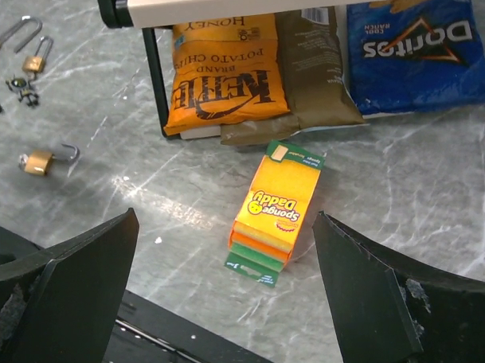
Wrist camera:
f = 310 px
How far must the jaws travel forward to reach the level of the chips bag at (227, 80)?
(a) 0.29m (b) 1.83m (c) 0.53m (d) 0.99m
(a)
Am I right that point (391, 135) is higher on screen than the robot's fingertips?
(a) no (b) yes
(b)
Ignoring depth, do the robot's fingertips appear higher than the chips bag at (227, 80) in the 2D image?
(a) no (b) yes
(a)
